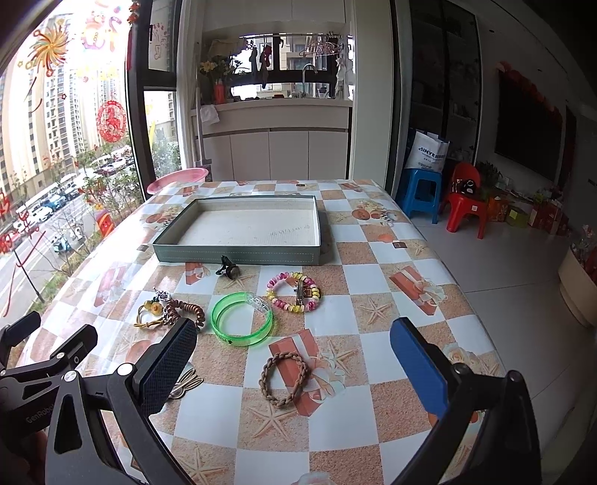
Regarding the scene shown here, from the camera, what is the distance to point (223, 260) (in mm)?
325

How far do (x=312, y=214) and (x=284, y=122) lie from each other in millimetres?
1252

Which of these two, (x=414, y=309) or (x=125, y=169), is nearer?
(x=414, y=309)

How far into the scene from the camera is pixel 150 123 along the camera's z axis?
1.102 meters

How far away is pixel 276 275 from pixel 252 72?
2025 millimetres

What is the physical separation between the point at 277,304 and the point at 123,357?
0.722ft

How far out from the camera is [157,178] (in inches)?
51.90

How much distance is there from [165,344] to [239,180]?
5.830 feet

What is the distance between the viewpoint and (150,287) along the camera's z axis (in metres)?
0.316

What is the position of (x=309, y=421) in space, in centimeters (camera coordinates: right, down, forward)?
(1.6, 15.4, 17.1)

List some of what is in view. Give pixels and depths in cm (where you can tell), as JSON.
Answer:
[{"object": "yellow flower hair tie", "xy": [149, 313]}, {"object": "wooden hair clip", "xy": [187, 382], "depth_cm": 19.7}, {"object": "brown coil hair tie", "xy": [187, 312]}, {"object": "black clip", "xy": [227, 269], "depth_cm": 33.1}, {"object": "braided brown band", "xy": [284, 377]}, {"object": "green bangle", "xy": [243, 321]}]

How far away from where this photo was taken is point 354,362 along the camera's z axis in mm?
222

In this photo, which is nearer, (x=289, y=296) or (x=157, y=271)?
(x=289, y=296)

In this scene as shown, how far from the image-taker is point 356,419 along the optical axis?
16.9cm

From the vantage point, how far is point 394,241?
41.1 centimetres

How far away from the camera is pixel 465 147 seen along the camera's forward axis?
1.560 m

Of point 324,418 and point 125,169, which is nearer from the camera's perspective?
point 324,418

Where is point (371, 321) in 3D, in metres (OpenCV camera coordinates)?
(0.099, 0.083, 0.267)
